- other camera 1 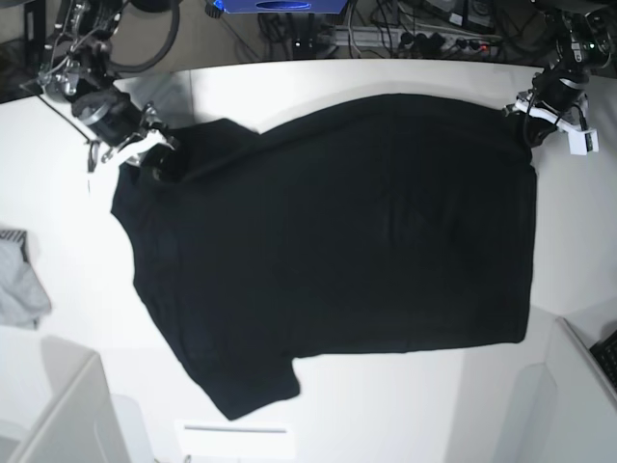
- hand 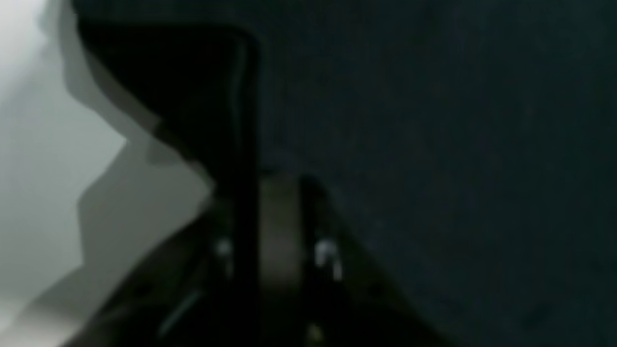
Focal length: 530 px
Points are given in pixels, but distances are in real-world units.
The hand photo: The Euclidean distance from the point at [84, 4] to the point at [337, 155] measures 0.084 meters.
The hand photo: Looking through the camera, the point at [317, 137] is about 0.153 meters away.
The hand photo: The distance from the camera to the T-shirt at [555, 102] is 0.174 meters.
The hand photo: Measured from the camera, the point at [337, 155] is 0.153 meters away.
